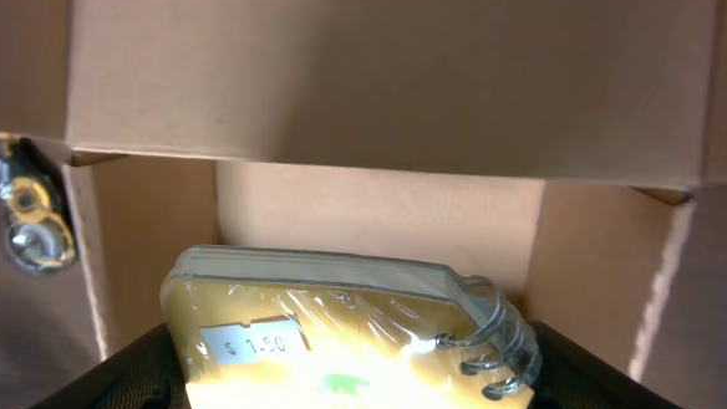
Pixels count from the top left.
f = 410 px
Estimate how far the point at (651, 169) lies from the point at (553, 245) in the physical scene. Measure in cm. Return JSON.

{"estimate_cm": 9.6}

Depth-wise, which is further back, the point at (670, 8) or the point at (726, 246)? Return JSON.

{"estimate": "point at (726, 246)"}

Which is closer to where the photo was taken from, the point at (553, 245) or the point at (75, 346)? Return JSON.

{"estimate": "point at (553, 245)"}

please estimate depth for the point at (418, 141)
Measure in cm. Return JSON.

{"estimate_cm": 12.0}

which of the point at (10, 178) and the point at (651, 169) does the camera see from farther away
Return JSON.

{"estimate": "point at (10, 178)"}

